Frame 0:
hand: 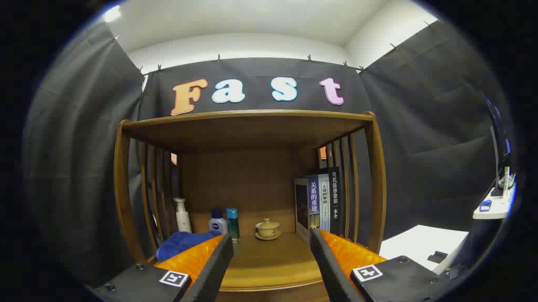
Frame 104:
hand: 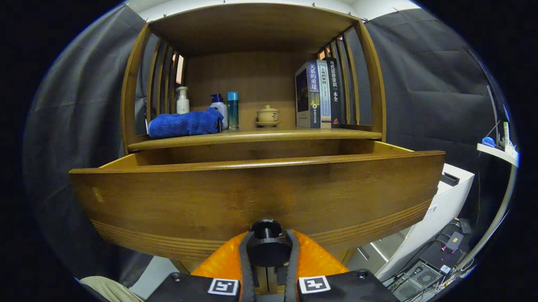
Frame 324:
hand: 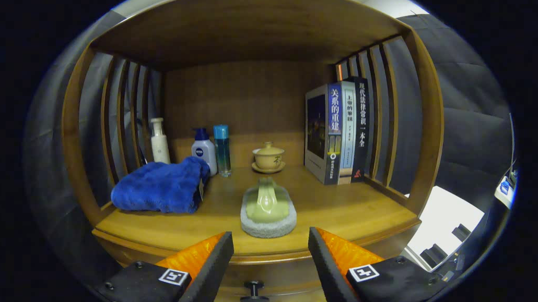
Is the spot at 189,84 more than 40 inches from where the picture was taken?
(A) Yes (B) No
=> B
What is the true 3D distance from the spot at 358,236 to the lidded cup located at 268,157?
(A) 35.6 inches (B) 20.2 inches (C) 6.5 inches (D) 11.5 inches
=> D
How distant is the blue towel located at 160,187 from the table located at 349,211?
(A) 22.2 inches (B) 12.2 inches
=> B
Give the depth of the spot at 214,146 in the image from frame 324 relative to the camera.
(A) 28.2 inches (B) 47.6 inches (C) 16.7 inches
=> C
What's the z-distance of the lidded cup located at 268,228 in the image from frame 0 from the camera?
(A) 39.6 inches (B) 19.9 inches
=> B
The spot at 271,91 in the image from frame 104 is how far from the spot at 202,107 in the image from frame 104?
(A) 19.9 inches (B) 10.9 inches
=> B
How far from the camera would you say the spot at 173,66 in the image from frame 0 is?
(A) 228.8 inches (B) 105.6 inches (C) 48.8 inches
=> C
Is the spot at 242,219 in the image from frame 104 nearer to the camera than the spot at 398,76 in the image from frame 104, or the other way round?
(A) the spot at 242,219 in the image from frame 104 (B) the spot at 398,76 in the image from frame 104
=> A
